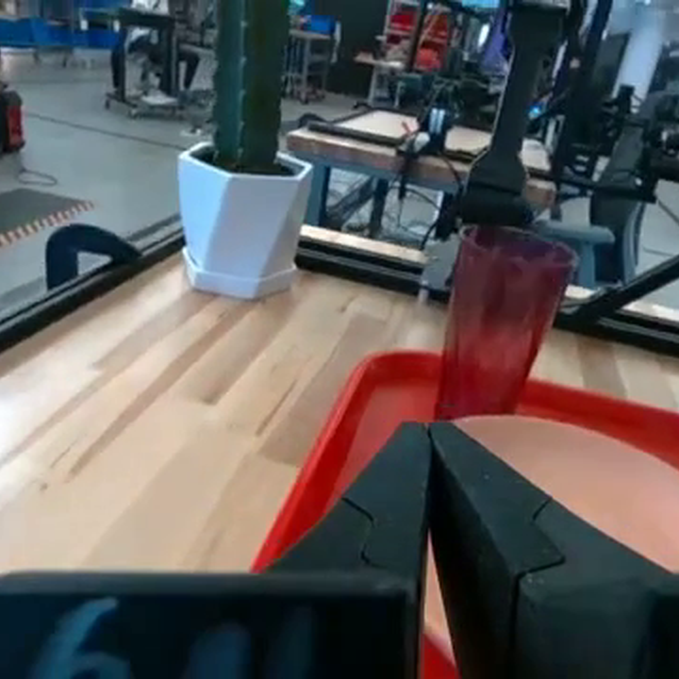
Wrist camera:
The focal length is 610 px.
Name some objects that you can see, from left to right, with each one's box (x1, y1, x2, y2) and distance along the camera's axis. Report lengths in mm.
white plant pot: [177, 141, 311, 298]; 641 mm
green cactus: [213, 0, 289, 174]; 574 mm

